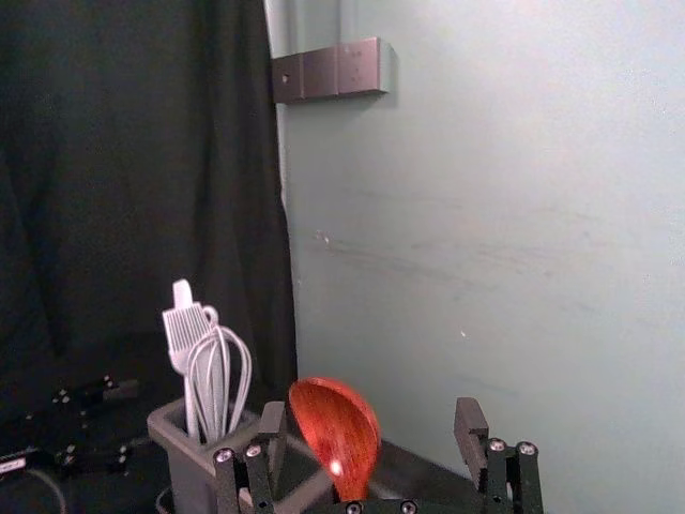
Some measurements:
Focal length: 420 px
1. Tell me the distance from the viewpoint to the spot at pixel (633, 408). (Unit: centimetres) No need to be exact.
Depth: 64 centimetres.
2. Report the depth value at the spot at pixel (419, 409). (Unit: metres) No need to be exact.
Close to 0.88 metres.
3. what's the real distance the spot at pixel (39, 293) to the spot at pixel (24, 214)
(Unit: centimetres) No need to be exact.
Around 14 centimetres.
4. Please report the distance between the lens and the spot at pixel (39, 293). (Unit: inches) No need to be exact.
Somewhere near 29 inches.
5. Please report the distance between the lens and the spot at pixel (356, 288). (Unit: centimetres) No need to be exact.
Around 91 centimetres.
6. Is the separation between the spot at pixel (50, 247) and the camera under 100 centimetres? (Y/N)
Y.
